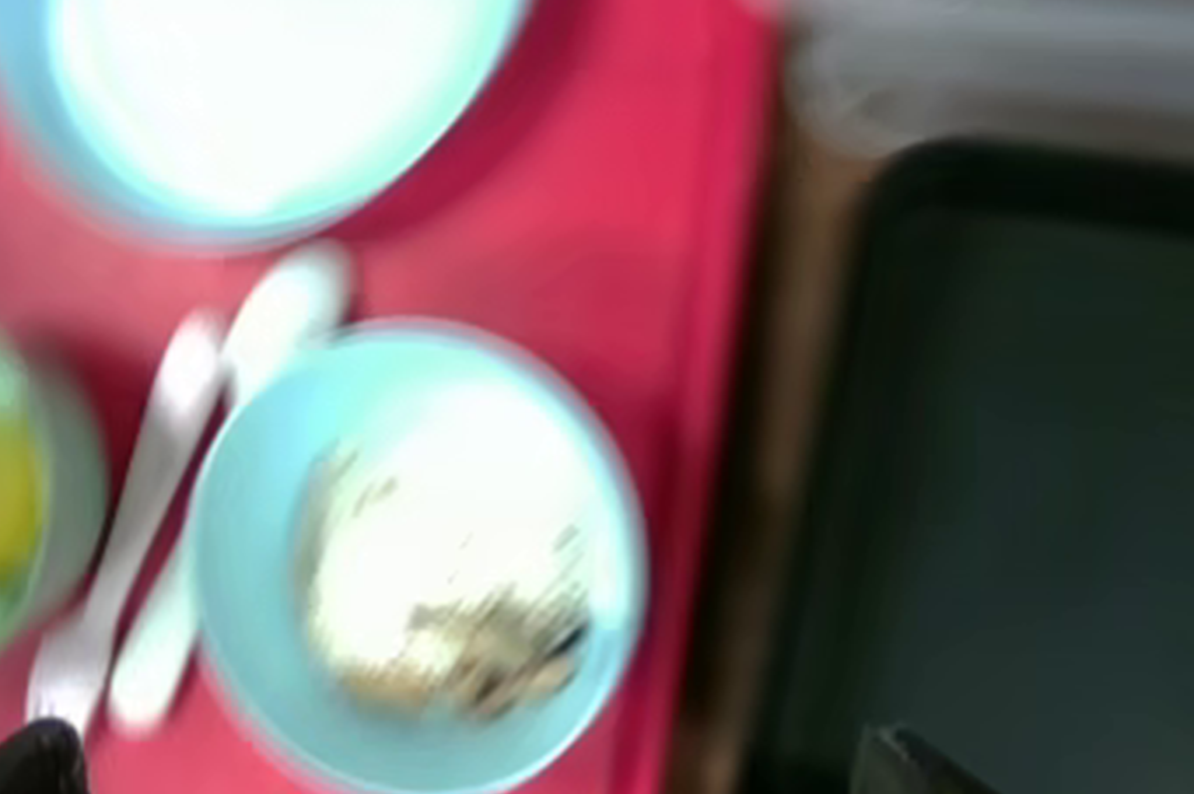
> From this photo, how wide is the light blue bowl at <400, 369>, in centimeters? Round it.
12 centimeters
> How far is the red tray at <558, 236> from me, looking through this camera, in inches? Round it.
13 inches
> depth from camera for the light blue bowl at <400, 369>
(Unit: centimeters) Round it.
29 centimeters
